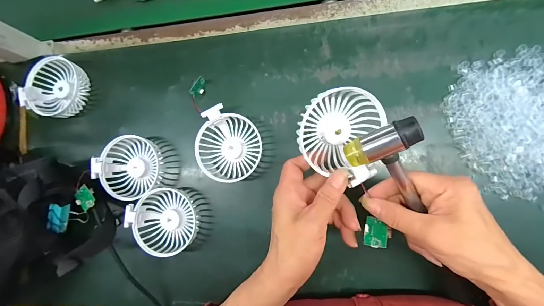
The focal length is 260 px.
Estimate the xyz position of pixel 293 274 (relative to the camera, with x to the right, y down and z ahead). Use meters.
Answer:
(0.019, 0.109, 0.237)

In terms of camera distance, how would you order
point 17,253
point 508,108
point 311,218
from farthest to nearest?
point 17,253
point 508,108
point 311,218

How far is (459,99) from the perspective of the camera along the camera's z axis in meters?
0.33

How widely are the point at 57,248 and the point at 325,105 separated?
0.41 metres

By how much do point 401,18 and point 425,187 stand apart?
9.61 inches

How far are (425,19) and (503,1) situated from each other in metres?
0.09

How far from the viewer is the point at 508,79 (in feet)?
1.03

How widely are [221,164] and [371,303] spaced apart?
0.25 m

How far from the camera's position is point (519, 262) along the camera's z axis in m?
0.20

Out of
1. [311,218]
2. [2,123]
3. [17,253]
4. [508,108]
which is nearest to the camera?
[311,218]

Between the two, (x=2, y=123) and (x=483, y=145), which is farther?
(x=2, y=123)

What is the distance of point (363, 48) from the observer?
1.170 ft

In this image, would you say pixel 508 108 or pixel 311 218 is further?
pixel 508 108

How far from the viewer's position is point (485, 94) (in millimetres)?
319

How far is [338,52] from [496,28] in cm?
19.4

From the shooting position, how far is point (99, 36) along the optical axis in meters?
0.42

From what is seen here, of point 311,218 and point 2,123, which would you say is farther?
point 2,123

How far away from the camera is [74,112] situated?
15.81 inches

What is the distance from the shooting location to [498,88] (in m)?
0.32

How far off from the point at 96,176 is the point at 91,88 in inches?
5.56

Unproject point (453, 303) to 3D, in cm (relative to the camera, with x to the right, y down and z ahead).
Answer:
(19.2, 15.9, 27.9)

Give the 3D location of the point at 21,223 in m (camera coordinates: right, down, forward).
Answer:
(-0.321, 0.090, 0.339)

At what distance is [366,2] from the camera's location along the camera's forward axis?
363 mm
